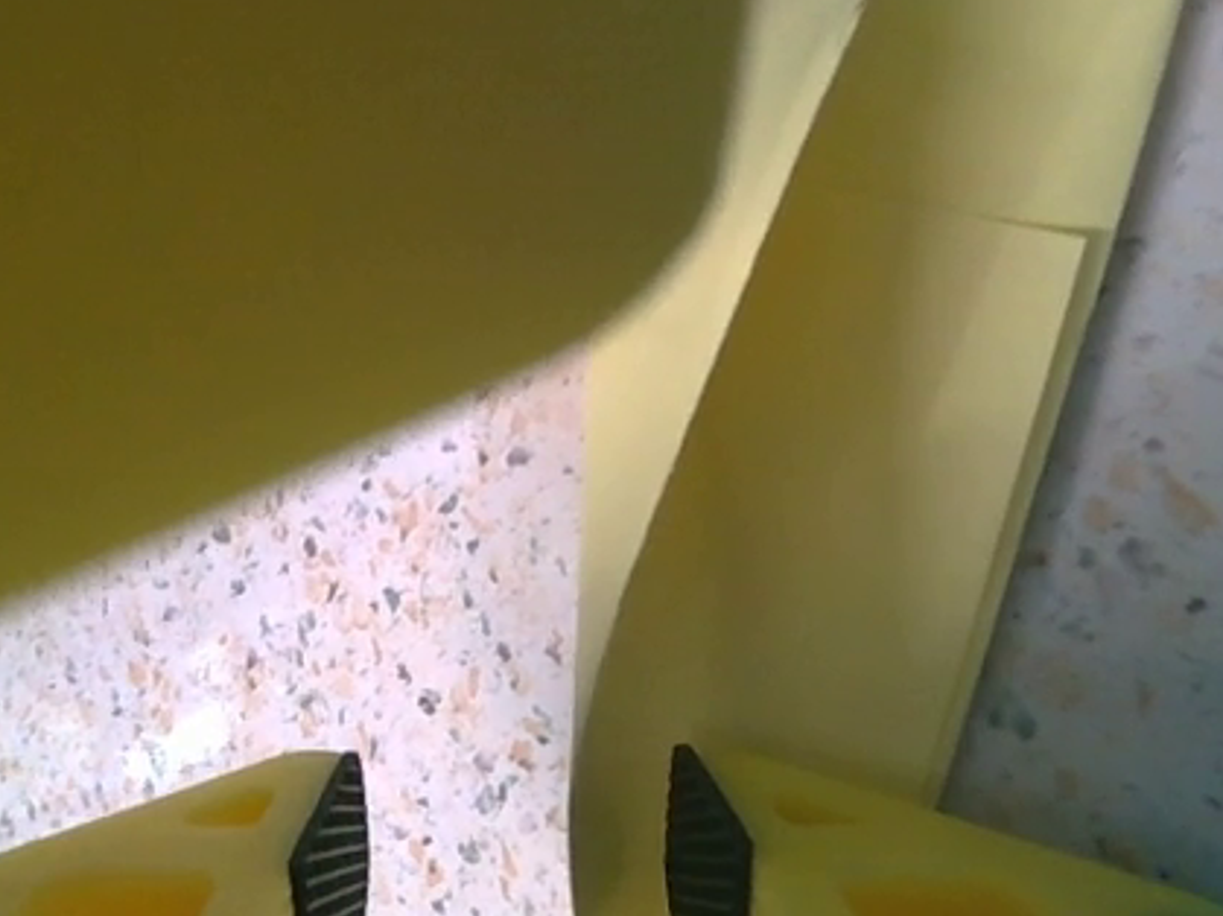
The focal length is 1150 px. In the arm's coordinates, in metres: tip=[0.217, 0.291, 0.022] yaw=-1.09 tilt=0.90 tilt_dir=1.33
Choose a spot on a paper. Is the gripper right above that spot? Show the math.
Paper: pixel (850, 491)
Where the gripper would land: (637, 774)
Offset right in the picture ≈ 0.022 m
Offset up in the picture ≈ 0.026 m
Picture right, in the arm's axes = (cos(yaw), sin(yaw)) = (cos(-1.09), sin(-1.09)) = (0.462, -0.887)
Picture up, in the arm's axes = (-sin(yaw), cos(yaw)) = (0.887, 0.462)
Move = offset right × picture right + offset up × picture up = 0.022 × (0.462, -0.887) + 0.026 × (0.887, 0.462) = (0.033, -0.008) m
Goal = tip + move = (0.217, 0.291) + (0.033, -0.008) = (0.250, 0.283) m
Length of the move = √(0.033² + (-0.008)²) = 0.034 m
Lined up (within 0.02 m)? 0.034 ≥ 0.02, so no
